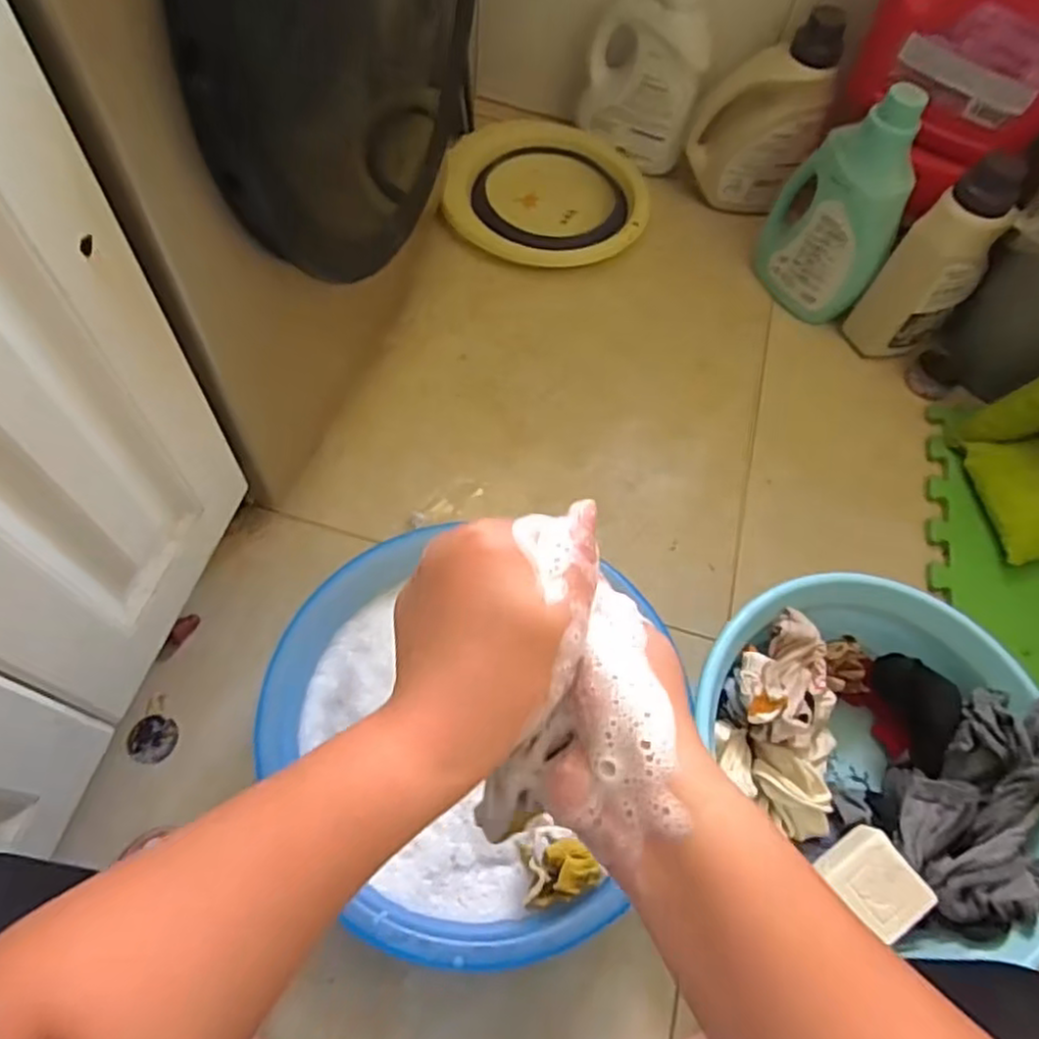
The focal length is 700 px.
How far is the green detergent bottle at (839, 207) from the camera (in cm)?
92.2
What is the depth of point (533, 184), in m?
1.04
